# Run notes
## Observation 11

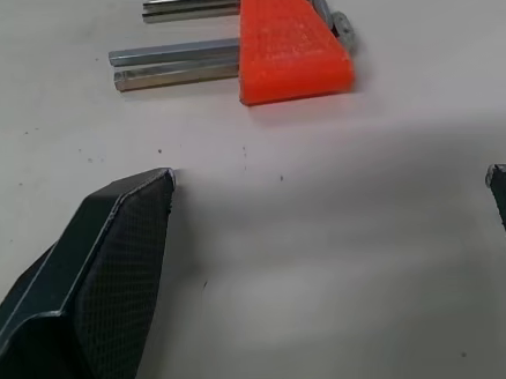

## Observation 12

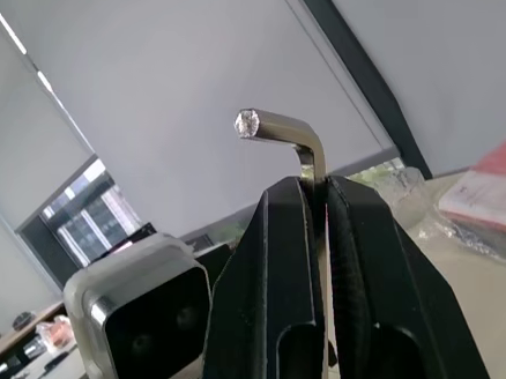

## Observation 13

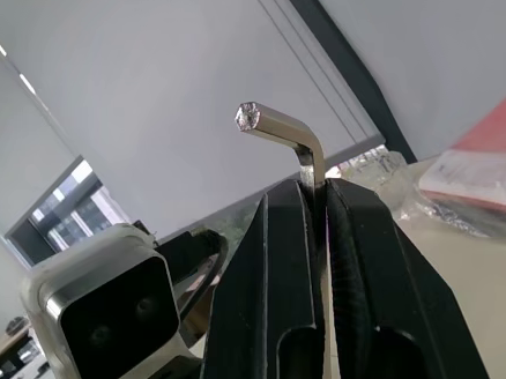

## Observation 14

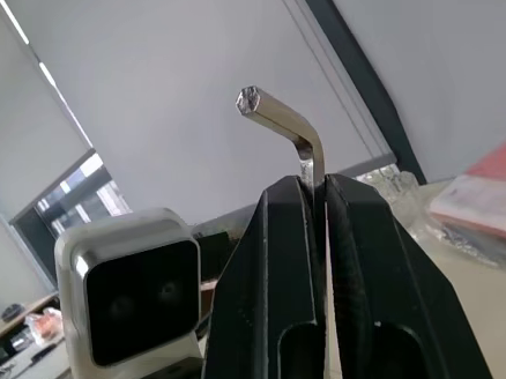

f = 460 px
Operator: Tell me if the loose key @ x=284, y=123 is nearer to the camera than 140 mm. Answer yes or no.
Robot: Yes.
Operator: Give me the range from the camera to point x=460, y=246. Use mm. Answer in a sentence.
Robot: The camera's distance to point x=460, y=246 comes out to 471 mm.
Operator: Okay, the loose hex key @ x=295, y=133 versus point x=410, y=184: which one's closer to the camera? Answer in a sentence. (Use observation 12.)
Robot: Looking at the loose hex key @ x=295, y=133 and point x=410, y=184, what sits nearer the lens is the loose hex key @ x=295, y=133.
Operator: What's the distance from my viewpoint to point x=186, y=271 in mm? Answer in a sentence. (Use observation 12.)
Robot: Point x=186, y=271 has a depth from the camera of 163 mm.
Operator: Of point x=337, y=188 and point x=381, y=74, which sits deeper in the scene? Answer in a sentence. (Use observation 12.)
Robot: Of point x=337, y=188 and point x=381, y=74, the camera is farther from point x=381, y=74.
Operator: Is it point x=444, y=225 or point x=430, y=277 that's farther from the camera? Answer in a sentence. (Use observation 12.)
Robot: Given point x=444, y=225 and point x=430, y=277, the farther one from the lens is point x=444, y=225.
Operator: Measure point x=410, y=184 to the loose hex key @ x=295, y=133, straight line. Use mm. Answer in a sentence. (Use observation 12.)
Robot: The vector from point x=410, y=184 to the loose hex key @ x=295, y=133 has a length of 569 mm.
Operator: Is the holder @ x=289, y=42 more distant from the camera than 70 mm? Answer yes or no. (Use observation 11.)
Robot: Yes.
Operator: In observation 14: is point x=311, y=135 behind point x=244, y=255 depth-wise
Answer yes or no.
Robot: Yes.
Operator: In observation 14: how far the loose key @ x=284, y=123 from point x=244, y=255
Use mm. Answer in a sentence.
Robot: The 3D distance between the loose key @ x=284, y=123 and point x=244, y=255 comes to 30 mm.
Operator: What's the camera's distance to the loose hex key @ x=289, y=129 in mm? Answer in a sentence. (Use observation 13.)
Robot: The distance from the camera to the loose hex key @ x=289, y=129 is 89 mm.
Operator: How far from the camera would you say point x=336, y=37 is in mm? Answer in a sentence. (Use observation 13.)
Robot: Relative to the camera, point x=336, y=37 sits at a depth of 989 mm.
